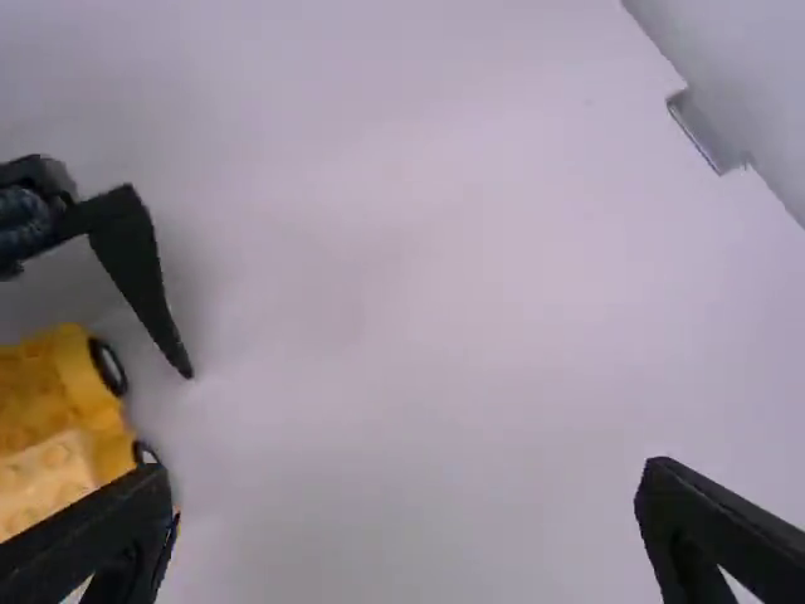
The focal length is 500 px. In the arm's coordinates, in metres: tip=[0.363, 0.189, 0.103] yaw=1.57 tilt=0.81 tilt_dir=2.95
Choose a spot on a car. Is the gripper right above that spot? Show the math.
Car: at (43, 391)
Going straight down, the gripper lands at: (348, 484)
Error right in the image ≈ -0.124 m
Error up in the image ≈ 0.035 m
Image right, in the arm's axes = (cos(yaw), sin(yaw)) = (cos(1.57), sin(1.57)) = (0.001, 1.000)
Image up, in the arm's axes = (-sin(yaw), cos(yaw)) = (-1.000, 0.001)
Move = error right × image right + error up × image up = -0.124 × (0.001, 1.000) + 0.035 × (-1.000, 0.001) = (-0.035, -0.124) m
New position = tip + move = (0.363, 0.189) + (-0.035, -0.124) = (0.328, 0.065) m
Distance to move = √((-0.035)² + (-0.124)²) = 0.129 m
Lined up (within 0.02 m)? 0.129 ≥ 0.02, so no
